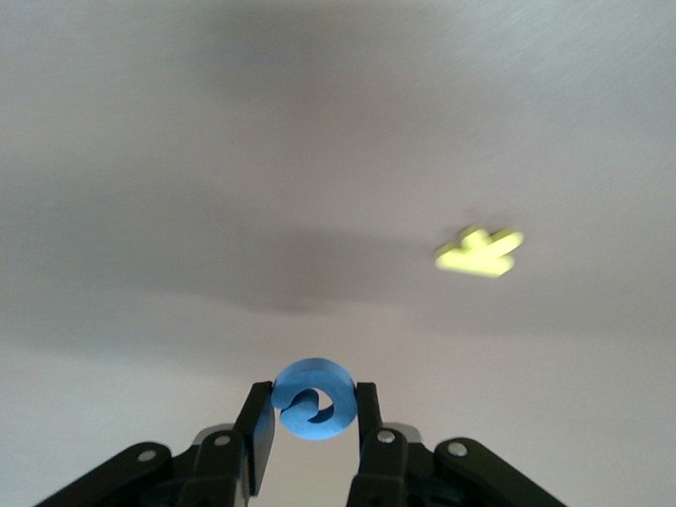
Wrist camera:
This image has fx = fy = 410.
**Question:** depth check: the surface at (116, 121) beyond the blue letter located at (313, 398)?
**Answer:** yes

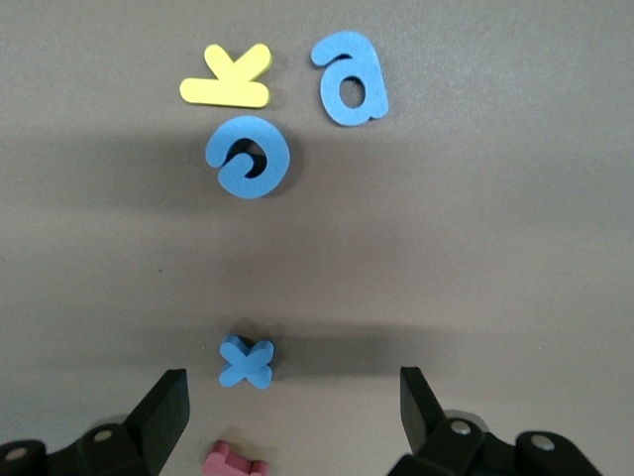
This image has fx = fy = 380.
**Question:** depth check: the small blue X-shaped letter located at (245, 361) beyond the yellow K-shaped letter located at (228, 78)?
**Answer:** yes

